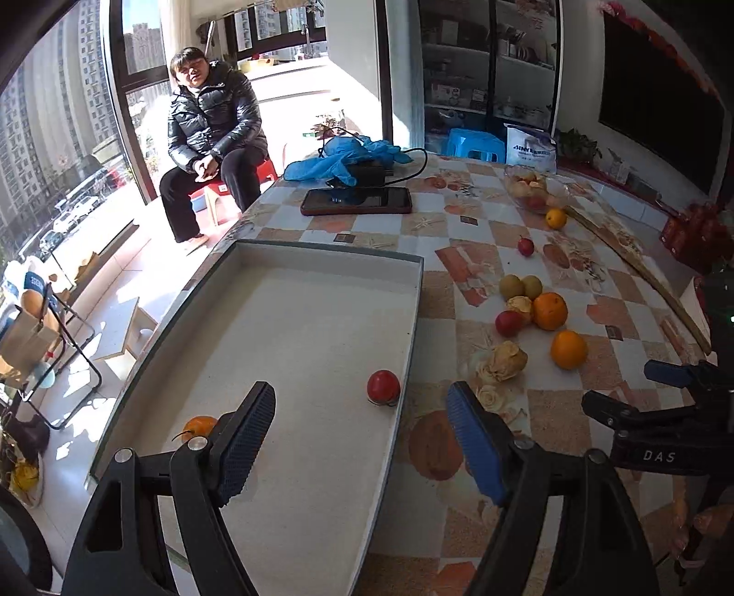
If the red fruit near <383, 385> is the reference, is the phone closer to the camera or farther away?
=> farther
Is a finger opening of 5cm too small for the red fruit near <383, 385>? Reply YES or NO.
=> NO
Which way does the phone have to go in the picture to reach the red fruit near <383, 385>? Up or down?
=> down
